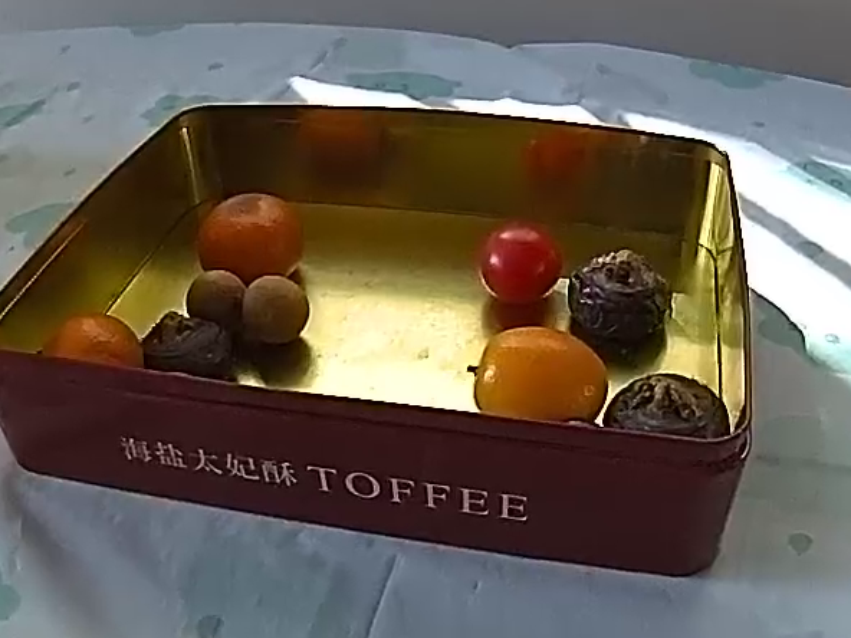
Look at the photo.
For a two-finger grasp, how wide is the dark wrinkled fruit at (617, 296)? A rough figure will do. That'd be about 0.04 m.
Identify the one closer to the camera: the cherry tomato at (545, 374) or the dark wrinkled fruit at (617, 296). The cherry tomato is in front.
